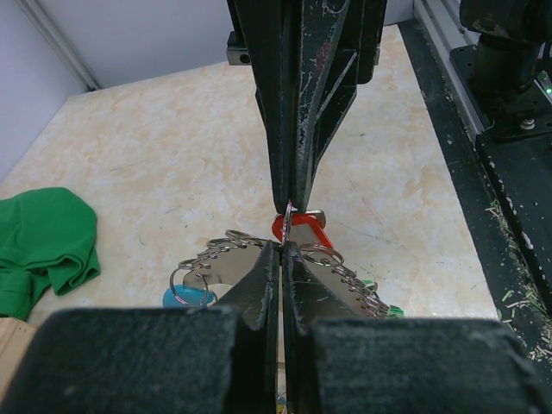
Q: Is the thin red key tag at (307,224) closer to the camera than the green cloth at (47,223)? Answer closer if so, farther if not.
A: closer
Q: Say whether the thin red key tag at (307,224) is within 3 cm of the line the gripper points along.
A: yes
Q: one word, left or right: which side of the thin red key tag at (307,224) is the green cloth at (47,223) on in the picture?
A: left
